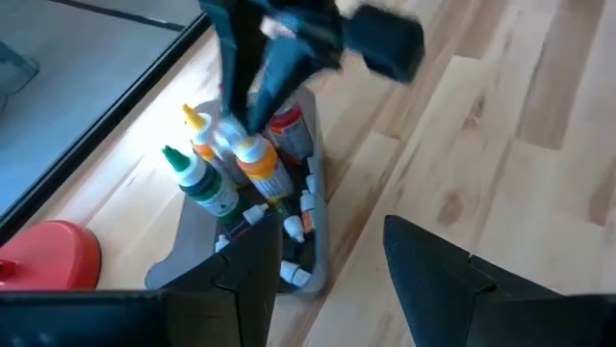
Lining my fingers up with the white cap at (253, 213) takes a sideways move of 6.9 centimetres to the left.
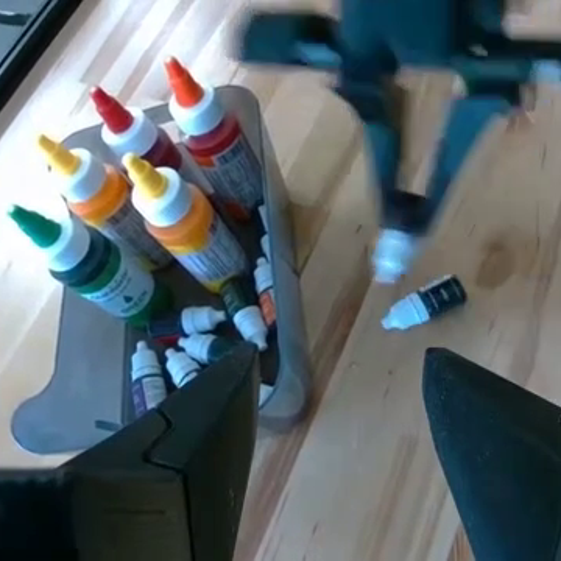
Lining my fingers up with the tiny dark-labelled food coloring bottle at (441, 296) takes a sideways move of 6.7 centimetres to the right.
